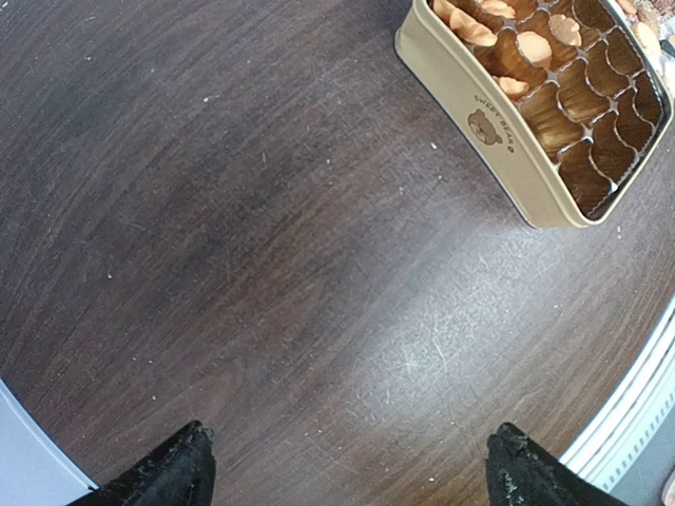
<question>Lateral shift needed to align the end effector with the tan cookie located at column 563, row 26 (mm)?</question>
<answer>157 to the right</answer>
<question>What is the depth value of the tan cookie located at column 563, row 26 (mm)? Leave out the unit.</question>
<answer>187</answer>
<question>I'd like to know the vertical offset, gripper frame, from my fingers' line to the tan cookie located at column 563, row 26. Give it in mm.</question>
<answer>169 up</answer>
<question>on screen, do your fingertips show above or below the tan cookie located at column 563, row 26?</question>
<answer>below</answer>
